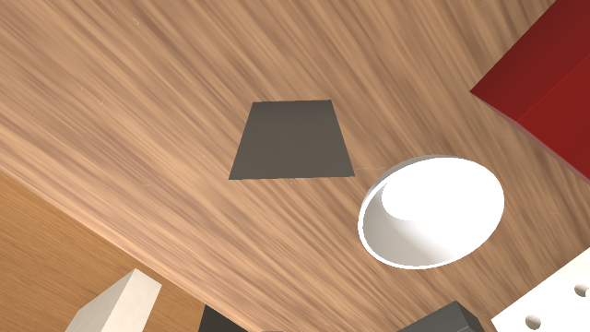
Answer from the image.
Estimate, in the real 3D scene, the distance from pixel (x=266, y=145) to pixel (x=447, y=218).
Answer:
approximately 170 millimeters
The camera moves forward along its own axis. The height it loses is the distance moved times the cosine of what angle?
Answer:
approximately 31 degrees
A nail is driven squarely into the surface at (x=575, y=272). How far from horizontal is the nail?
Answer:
approximately 0 degrees
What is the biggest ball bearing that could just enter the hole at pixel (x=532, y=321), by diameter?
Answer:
approximately 14 millimeters
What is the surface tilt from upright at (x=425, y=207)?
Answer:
approximately 90 degrees
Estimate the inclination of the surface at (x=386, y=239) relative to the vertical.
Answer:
approximately 33 degrees
